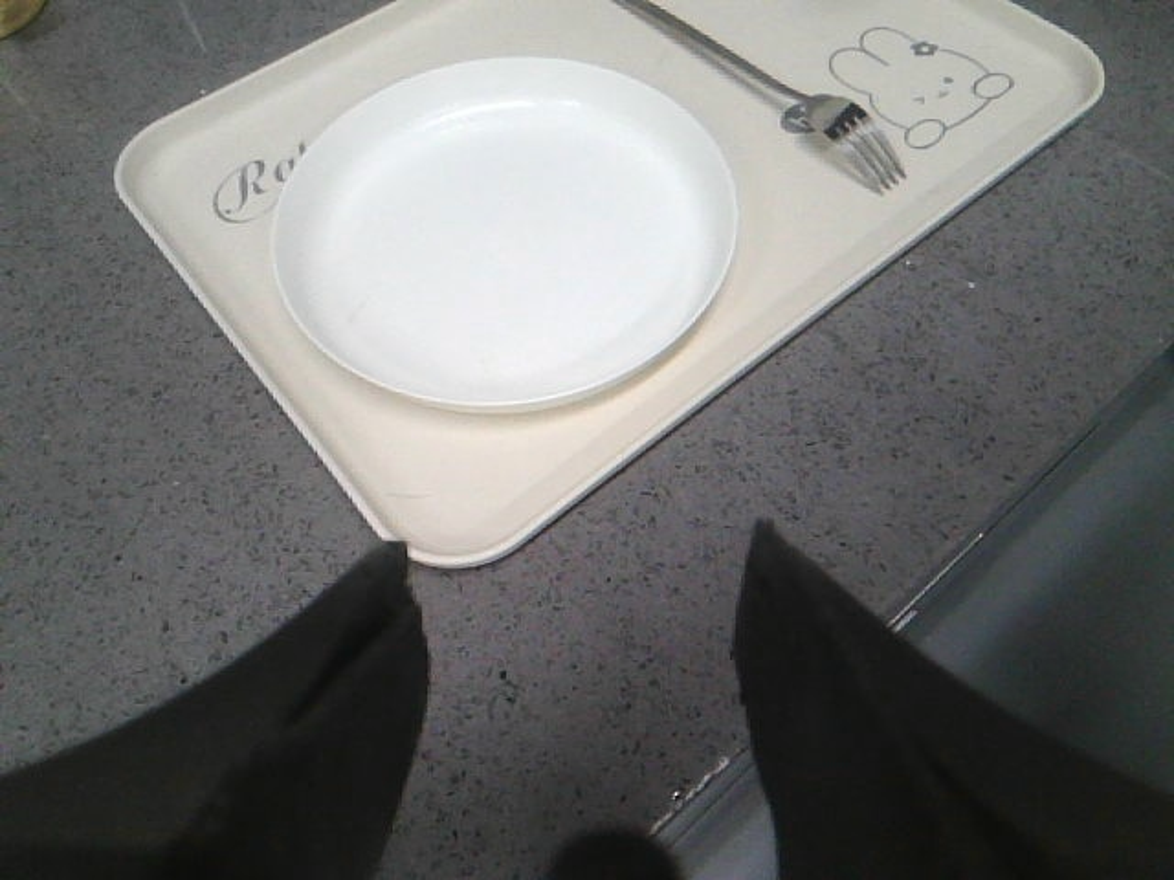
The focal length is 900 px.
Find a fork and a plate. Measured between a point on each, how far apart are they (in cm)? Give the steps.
Fork: at (837, 118), depth ≈ 39.2 cm
Plate: at (507, 230), depth ≈ 37.4 cm
Difference in the image plane ≈ 15.1 cm
Depth difference = 39.2 − 37.4 = 1.8 cm
Total distance = √(difference in the image plane² + depth difference²) = √(15.1² + 1.8²) = 15.2 cm
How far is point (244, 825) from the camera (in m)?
0.068
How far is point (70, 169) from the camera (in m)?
0.408
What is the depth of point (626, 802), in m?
0.258
